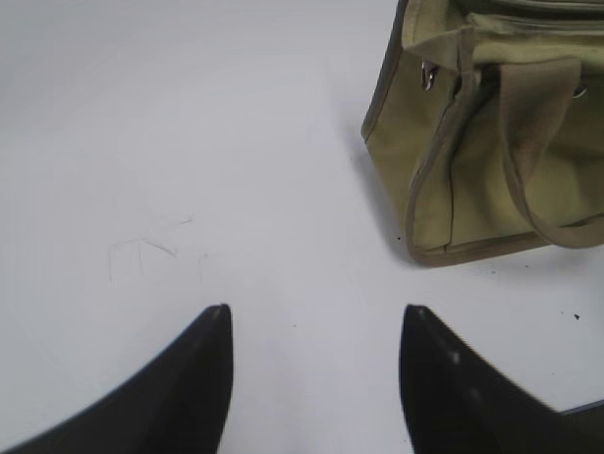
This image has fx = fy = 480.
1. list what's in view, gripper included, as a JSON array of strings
["khaki bag with strap", "white surface", "dark gripper fingers"]
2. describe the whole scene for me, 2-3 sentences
A khaki bag with a looped strap sits at the upper right of a white surface, partly cut off by the frame. The rest of the surface is mostly empty, with some thin dark marks on the left and a few specks. Two dark, blurry gripper fingers show at the bottom.
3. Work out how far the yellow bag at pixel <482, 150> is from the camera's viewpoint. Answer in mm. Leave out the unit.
324
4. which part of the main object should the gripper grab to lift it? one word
Strap
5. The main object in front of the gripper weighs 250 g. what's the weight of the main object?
250 g
